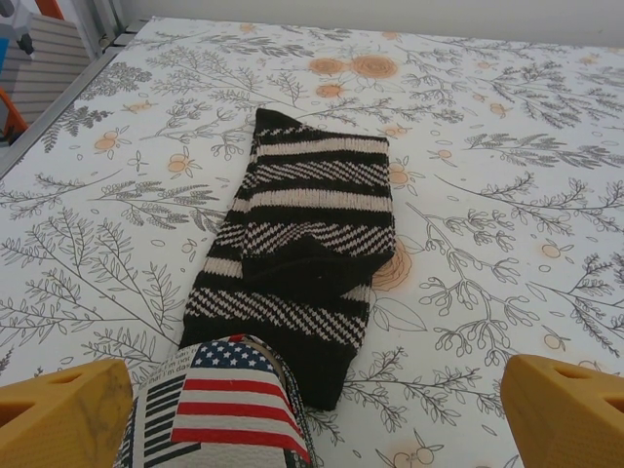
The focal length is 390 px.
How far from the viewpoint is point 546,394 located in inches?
3.08

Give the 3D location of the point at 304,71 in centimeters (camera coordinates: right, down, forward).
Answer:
(-0.3, -13.7, 32.3)

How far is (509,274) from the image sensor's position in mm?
197

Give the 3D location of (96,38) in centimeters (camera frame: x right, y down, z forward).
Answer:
(-23.1, -21.3, 41.4)

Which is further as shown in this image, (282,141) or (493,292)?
(282,141)

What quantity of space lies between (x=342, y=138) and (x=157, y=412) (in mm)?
181

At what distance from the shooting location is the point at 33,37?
0.348m

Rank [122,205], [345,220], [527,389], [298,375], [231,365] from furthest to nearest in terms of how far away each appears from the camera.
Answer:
[122,205]
[345,220]
[298,375]
[231,365]
[527,389]

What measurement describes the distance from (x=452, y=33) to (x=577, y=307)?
13.68 inches

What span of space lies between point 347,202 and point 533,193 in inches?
4.72

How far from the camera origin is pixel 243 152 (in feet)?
0.838

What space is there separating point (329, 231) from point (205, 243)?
67 millimetres

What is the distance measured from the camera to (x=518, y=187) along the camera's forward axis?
0.779 ft

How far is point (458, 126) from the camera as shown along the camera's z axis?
0.910ft

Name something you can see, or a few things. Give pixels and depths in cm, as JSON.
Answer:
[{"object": "striped sock", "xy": [311, 221], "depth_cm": 20.1}]

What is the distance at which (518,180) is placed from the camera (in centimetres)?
24.1

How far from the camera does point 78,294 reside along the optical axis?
187 mm

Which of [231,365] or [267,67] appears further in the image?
[267,67]
